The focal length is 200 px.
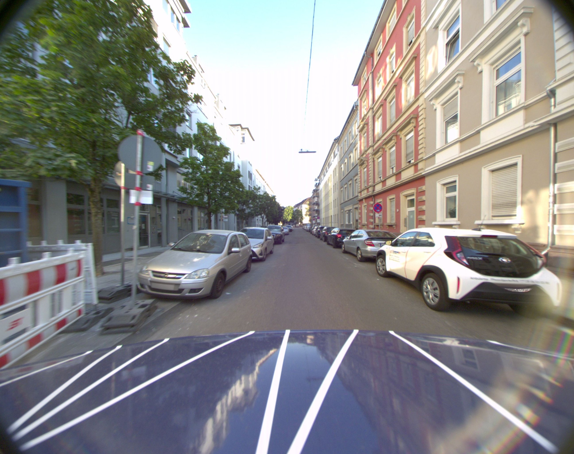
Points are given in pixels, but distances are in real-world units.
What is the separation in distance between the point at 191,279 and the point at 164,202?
1215 cm

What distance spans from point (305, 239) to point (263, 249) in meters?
13.9

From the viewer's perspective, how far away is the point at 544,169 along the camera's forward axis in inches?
222

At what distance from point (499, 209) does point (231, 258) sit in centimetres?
921

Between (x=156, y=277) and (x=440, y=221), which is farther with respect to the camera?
(x=440, y=221)

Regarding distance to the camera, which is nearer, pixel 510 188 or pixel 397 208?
pixel 510 188

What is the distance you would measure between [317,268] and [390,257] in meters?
2.96

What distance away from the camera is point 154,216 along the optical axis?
14.0m

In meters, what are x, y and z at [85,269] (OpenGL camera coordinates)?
(-3.17, -0.63, -3.15)

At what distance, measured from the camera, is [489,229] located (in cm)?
729

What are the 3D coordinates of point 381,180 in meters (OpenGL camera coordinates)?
(8.07, 4.23, -17.50)

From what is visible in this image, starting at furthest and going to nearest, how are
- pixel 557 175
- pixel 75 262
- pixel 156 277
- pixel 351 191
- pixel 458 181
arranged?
1. pixel 351 191
2. pixel 458 181
3. pixel 557 175
4. pixel 156 277
5. pixel 75 262

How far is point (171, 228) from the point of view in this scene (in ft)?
51.5

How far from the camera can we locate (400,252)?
5.04 meters

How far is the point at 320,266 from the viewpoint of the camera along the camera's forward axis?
8027 millimetres

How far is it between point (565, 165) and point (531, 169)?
97cm

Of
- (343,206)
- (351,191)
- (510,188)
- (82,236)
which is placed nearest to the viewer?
(510,188)

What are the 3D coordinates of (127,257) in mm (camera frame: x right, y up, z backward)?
(-2450, -428, -3072)

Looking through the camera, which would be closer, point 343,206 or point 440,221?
point 440,221

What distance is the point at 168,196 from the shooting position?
1390cm

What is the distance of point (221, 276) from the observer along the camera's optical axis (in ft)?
14.7

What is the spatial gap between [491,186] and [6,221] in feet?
39.7

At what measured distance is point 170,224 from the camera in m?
15.5
